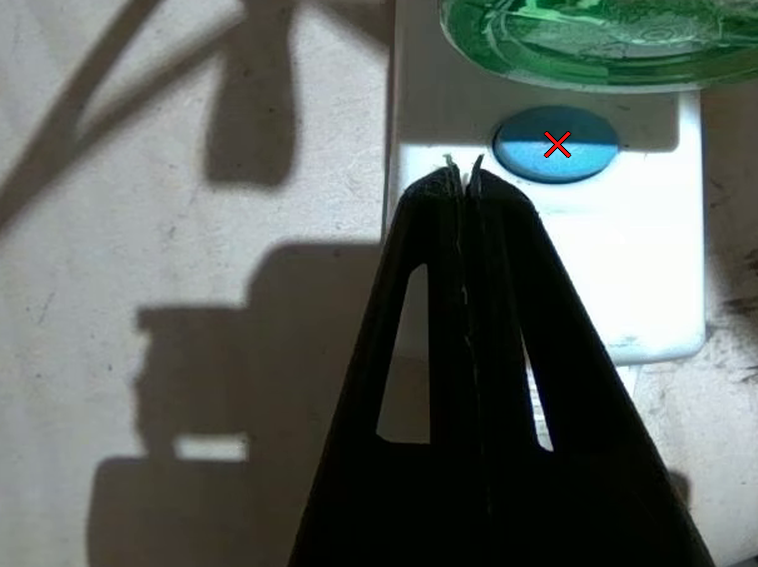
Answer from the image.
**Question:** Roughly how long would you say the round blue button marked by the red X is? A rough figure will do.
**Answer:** about 2 cm

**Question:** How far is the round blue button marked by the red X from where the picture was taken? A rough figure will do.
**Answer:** about 14 cm

